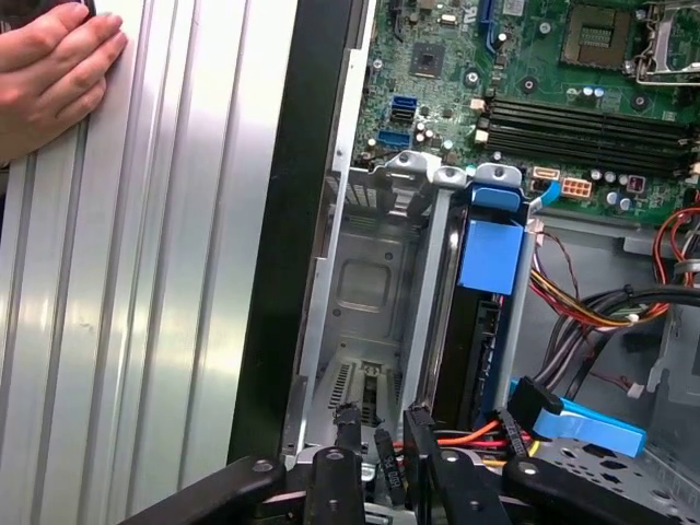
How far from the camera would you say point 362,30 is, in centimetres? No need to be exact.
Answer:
I'd say 16 cm.
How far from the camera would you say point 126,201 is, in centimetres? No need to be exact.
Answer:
I'd say 34 cm.
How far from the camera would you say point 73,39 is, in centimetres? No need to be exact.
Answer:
I'd say 30 cm.
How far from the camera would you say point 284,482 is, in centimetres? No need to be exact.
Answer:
I'd say 10 cm.
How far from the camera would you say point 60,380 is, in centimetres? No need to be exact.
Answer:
I'd say 34 cm.
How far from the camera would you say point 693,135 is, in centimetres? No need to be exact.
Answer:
I'd say 28 cm.
